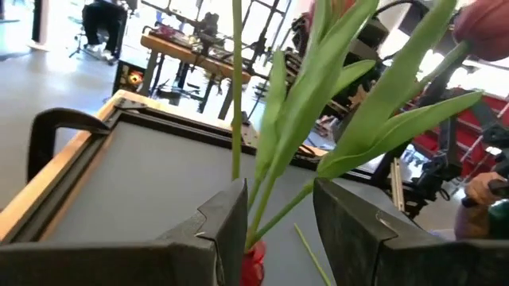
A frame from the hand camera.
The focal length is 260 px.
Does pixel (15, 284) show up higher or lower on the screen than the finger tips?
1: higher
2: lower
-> 2: lower
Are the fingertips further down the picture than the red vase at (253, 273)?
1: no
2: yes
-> 1: no
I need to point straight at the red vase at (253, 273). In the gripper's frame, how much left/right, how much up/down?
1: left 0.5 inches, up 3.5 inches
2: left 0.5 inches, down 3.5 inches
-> 2: left 0.5 inches, down 3.5 inches
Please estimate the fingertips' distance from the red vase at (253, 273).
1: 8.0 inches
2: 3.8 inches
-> 2: 3.8 inches
